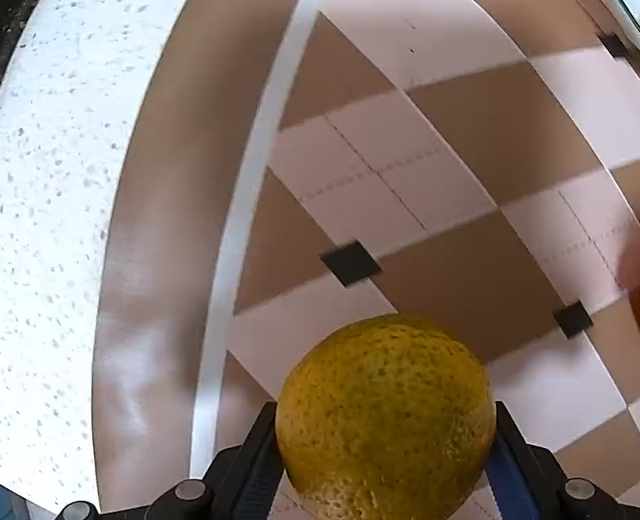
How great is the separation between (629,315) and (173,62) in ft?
0.648

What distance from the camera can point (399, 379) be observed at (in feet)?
0.250

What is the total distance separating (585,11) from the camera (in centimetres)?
12.2

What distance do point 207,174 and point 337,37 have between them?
64 mm

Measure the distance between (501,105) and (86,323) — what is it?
6.57 inches

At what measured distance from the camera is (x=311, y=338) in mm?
130

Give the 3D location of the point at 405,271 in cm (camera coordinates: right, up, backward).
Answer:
(2.7, -0.4, -12.8)

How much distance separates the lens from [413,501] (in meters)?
0.068

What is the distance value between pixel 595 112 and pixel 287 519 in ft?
0.647

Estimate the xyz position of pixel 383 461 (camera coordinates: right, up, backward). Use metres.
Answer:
(0.011, -0.038, -0.070)

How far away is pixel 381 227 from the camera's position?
0.128 meters

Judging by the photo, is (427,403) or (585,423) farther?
(585,423)

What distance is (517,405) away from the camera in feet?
0.421

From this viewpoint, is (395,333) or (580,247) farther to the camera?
(580,247)

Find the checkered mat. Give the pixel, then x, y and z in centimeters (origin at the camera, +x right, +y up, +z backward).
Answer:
(447, 117), at (4.1, 4.9, -12.7)

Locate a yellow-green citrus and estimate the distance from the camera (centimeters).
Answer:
(386, 426), 7.2 centimeters

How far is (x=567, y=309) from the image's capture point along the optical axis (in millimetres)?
127

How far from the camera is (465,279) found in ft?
0.420
